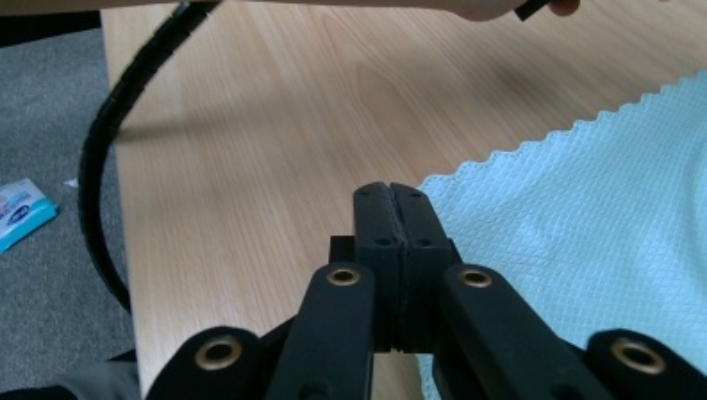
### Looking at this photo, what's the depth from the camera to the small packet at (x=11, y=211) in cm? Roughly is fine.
Approximately 83cm

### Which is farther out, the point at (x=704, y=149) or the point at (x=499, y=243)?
The point at (x=704, y=149)

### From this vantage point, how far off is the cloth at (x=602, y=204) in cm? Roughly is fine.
Approximately 18cm

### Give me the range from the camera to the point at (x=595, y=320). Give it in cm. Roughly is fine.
Approximately 14cm

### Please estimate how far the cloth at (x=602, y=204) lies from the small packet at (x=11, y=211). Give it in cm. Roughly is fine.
Approximately 107cm

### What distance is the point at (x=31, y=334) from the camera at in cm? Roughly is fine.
Approximately 71cm

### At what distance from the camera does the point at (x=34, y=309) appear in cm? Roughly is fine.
Approximately 74cm

